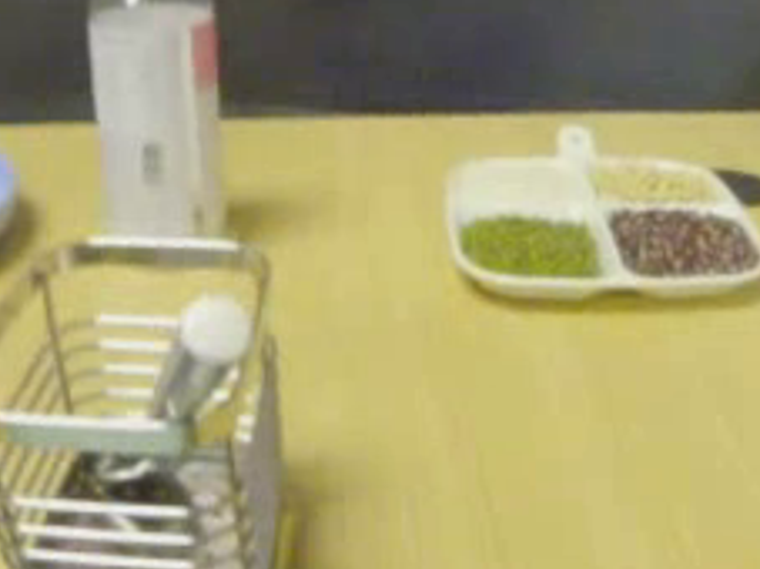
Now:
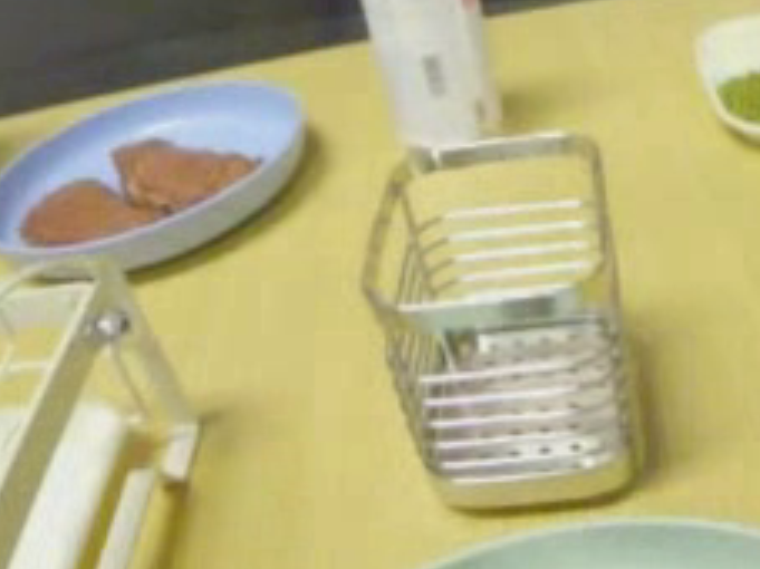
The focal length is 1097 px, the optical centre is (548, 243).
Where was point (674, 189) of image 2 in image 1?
[386, 328]
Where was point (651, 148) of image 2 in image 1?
[372, 282]
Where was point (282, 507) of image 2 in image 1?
out of view
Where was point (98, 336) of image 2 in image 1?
out of view
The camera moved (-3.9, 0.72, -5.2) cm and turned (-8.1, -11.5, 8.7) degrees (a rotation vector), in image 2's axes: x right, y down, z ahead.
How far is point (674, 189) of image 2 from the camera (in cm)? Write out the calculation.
Match in image 1: (386, 328)
Lens distortion: too large to triangulate
Depth by eye ≈ 54.5 cm
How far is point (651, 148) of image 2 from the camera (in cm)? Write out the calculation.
Match in image 1: (372, 282)
Lens distortion: too large to triangulate
Depth by eye ≈ 58.3 cm
